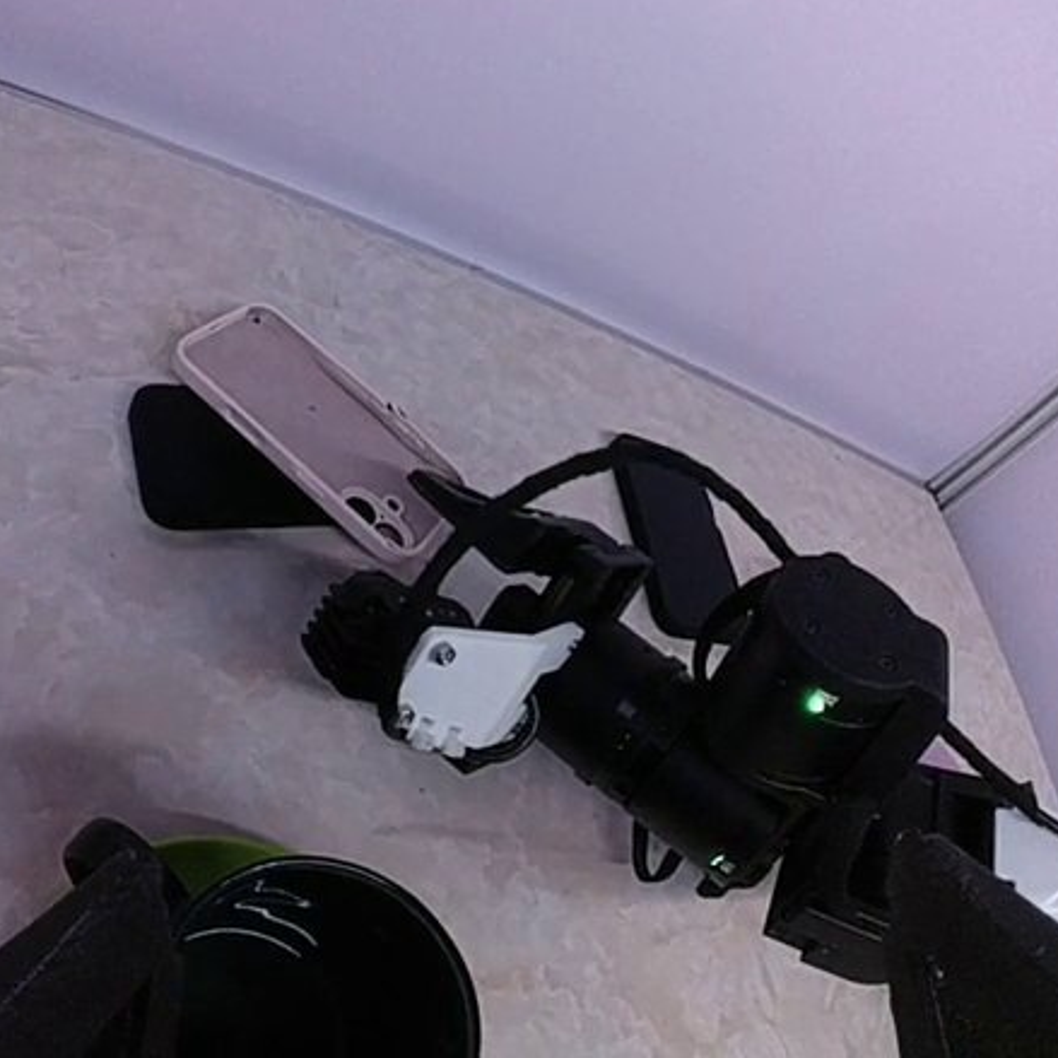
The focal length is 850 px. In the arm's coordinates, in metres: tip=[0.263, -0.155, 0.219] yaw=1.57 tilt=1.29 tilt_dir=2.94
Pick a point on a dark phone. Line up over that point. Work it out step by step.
Dark phone: at (203, 478)
Where the gripper would land: (160, 1025)
Gap right in the image ≈ -0.030 m, ignoring height (the point only appears right of the landing spot because of the viewpoint)
Gap up in the image ≈ 0.225 m
Image right, in the arm's axes = (cos(yaw), sin(yaw)) = (cos(1.57), sin(1.57)) = (0.001, 1.000)
Image up, in the arm's axes = (-sin(yaw), cos(yaw)) = (-1.000, 0.001)
Move = gap right * image right + gap up * image up = -0.030 * (0.001, 1.000) + 0.225 * (-1.000, 0.001) = (-0.225, -0.030) m
Goal = tip + move = (0.263, -0.155) + (-0.225, -0.030) = (0.038, -0.185) m
Length of the move = sqrt((-0.225)^2 + (-0.030)^2) = 0.227 m
Lined up to begin with (within 0.02 m)? 0.227 >= 0.02, so no
